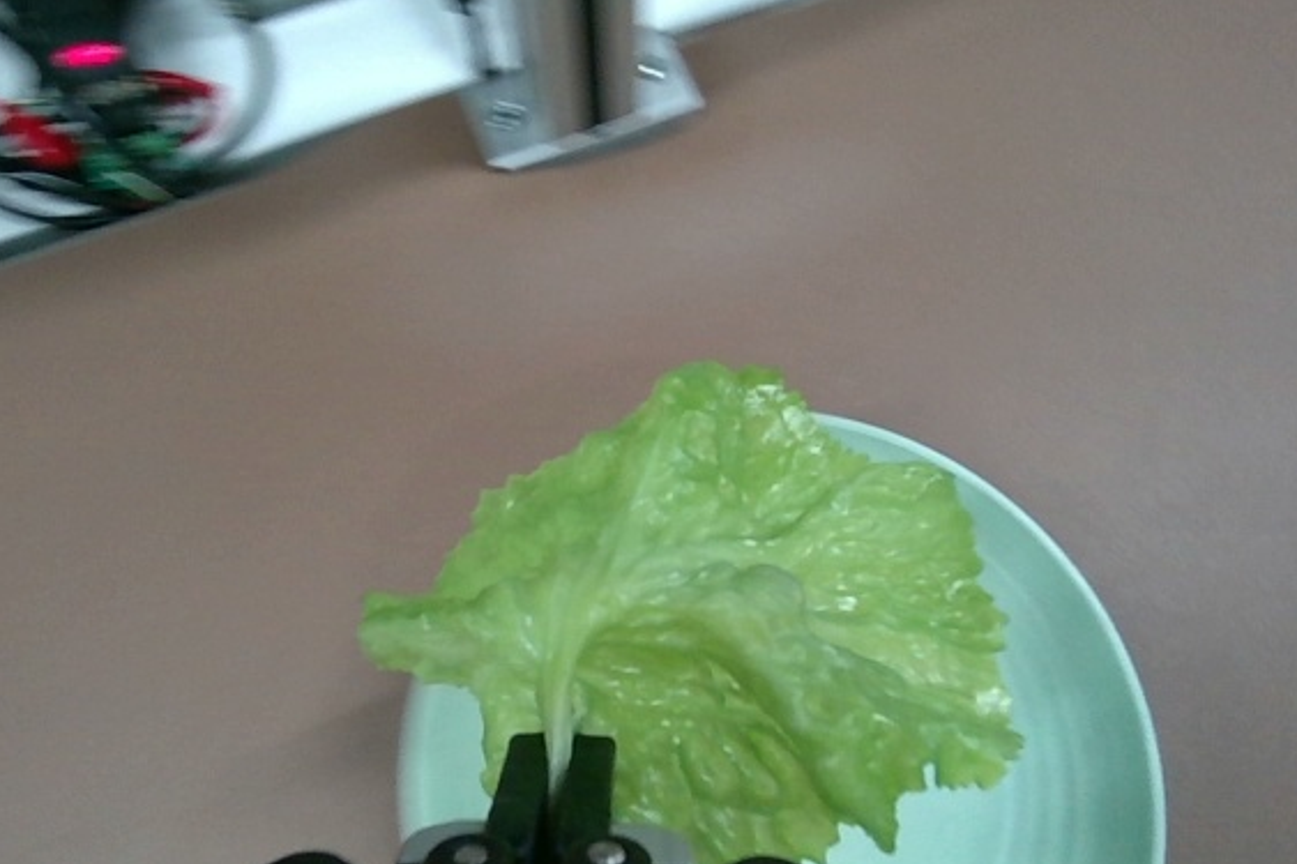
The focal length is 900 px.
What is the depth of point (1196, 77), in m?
0.334
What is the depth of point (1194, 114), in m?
0.329
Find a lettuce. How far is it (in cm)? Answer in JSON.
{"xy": [733, 595], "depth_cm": 16.2}
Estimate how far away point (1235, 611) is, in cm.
27.0
